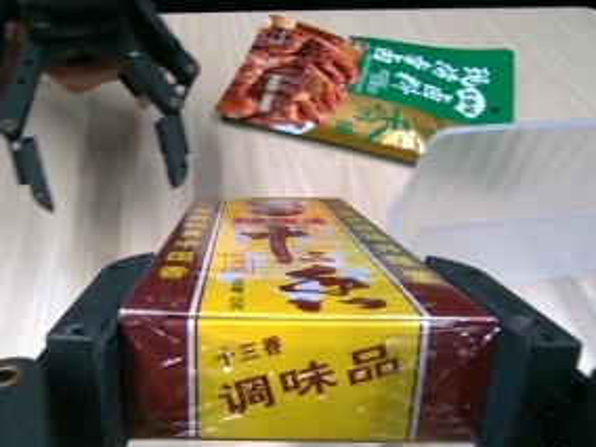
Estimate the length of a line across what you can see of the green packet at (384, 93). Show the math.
Physical span: about 22.9 cm
Edges: (239, 72), (513, 113)
Span in the image = sqrt((513 - 239)^2 + (113 - 72)^2) = 277 px
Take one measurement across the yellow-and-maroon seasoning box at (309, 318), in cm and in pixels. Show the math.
Physical span: about 5.6 cm
Edges: (120, 318), (496, 318)
Span in the image = 496 - 120 = 376 px
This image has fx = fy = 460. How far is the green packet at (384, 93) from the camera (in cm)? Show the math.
Depth = focal length * physical span / span in the image = 460 * 22.9 / 277 = 38.0 cm
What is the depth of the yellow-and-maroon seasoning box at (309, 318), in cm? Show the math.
Depth = focal length * physical span / span in the image = 460 * 5.6 / 376 = 6.9 cm
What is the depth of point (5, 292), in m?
0.268
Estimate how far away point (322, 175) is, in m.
0.334
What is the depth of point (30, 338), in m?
0.252
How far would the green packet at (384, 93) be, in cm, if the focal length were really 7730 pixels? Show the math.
Depth = focal length * physical span / span in the image = 7730 * 22.9 / 277 = 639.1 cm
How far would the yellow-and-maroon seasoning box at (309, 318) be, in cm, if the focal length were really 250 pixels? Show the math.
Depth = focal length * physical span / span in the image = 250 * 5.6 / 376 = 3.7 cm
